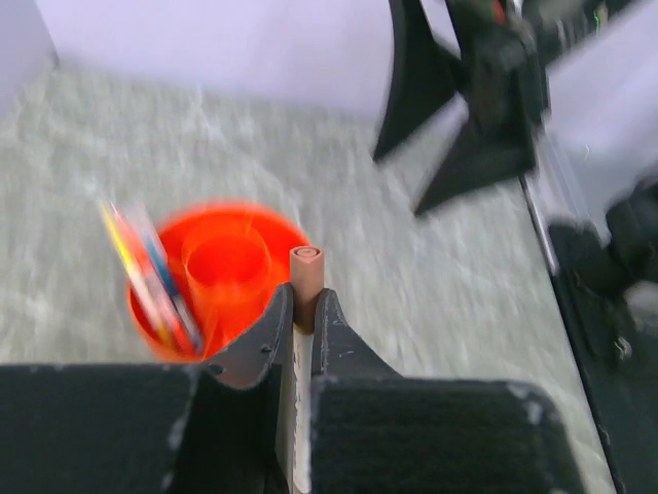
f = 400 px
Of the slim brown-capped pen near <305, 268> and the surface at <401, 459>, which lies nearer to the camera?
the surface at <401, 459>
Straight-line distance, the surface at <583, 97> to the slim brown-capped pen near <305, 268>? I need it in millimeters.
669mm
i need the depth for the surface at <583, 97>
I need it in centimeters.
61.3cm
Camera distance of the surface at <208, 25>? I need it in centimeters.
54.3cm
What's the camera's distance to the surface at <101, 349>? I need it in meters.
0.364m
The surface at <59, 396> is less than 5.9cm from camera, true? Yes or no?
yes
